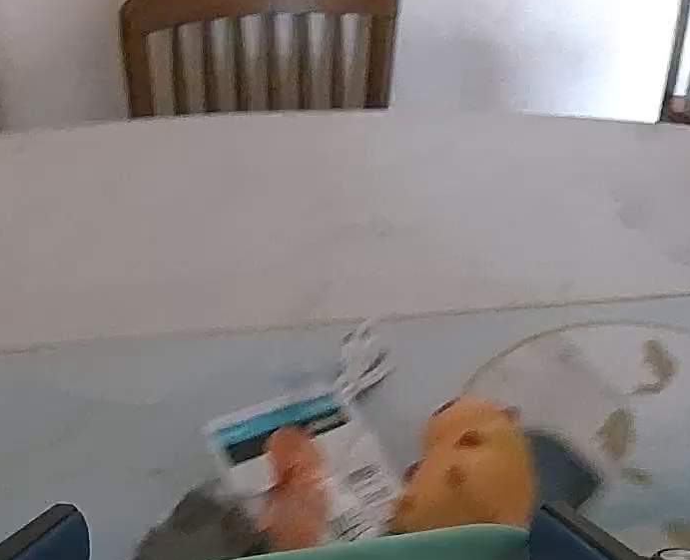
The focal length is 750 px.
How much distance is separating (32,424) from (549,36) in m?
1.220

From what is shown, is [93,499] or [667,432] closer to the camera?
[93,499]

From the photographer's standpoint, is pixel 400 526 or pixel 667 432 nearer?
pixel 400 526

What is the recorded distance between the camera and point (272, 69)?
3.907ft

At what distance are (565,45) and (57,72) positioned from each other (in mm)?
899

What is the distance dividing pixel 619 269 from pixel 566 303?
63 millimetres

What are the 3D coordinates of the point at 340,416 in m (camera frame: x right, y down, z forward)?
(-0.002, 0.057, 0.313)

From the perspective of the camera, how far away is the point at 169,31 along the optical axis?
107.3 cm

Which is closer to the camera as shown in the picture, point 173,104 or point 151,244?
point 151,244

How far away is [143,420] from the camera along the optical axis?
323mm

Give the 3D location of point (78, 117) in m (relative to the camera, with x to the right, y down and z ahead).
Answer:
(-0.447, -0.281, 1.198)

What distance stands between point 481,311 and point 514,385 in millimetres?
62

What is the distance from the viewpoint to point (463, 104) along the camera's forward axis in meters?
1.337

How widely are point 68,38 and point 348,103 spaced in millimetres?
479

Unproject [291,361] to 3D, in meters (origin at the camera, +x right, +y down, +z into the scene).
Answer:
(-0.026, 0.040, 0.363)

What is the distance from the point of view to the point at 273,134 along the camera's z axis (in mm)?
597

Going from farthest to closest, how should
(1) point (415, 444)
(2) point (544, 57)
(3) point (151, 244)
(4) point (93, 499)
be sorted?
(2) point (544, 57) > (3) point (151, 244) > (1) point (415, 444) > (4) point (93, 499)

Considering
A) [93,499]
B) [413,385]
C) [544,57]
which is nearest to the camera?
[93,499]

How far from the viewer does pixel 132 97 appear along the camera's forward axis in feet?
3.488

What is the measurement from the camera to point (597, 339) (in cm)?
39.2

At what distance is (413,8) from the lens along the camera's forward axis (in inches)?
48.05

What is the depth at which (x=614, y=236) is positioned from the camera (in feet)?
1.607

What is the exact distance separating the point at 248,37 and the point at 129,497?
0.995 m
